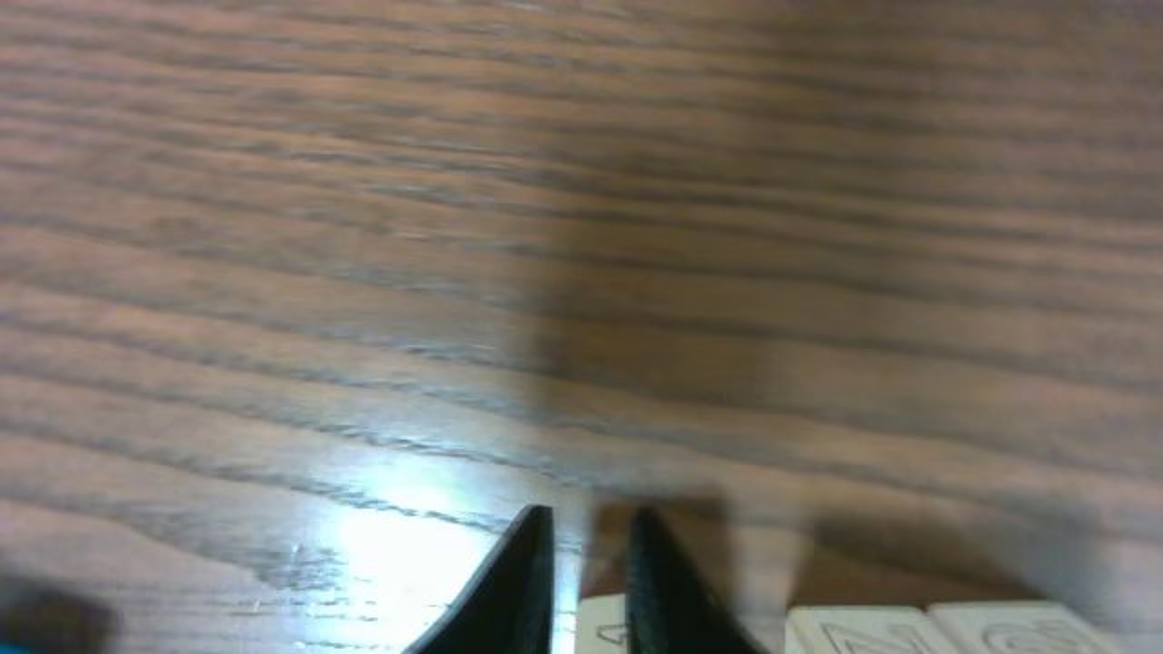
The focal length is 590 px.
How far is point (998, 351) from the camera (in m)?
0.12
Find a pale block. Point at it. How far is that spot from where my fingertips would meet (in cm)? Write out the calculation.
Where the fingertips would meet: pixel (580, 536), depth: about 9.5 cm
Pale block: pixel (842, 629), depth: about 12.0 cm
Ahead = object depth - fingertip depth = 12.0 - 9.5 = 2.5 cm
Right of the fingertips: about 5.3 cm
Down from the fingertips: about 2.8 cm
Total distance = sqrt(ahead^2 + right^2 + down^2) = sqrt(2.5^2 + 5.3^2 + 2.8^2) = 6.5 cm
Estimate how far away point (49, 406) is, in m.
0.13
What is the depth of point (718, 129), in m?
0.12
